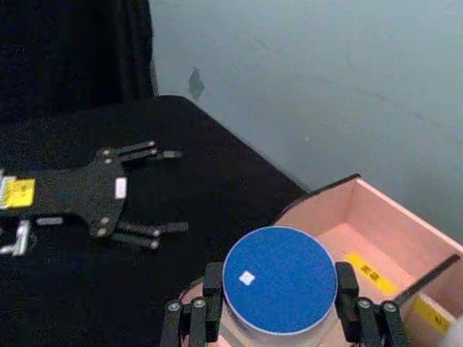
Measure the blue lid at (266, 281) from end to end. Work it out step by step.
Real size ≈ 4.7 cm
Edge pixels: (223, 281), (336, 281)
Size in pixels = 336 − 223 = 113 px
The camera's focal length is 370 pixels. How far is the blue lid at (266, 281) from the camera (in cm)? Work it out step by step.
Distance from the camera = focal length × real size ÷ size in pixels = 370 × 4.7 ÷ 113 = 15.4 cm
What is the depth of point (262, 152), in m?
0.633
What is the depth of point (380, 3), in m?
0.369
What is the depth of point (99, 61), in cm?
82.7
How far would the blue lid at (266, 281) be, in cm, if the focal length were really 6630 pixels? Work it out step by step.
Distance from the camera = focal length × real size ÷ size in pixels = 6630 × 4.7 ÷ 113 = 275.8 cm
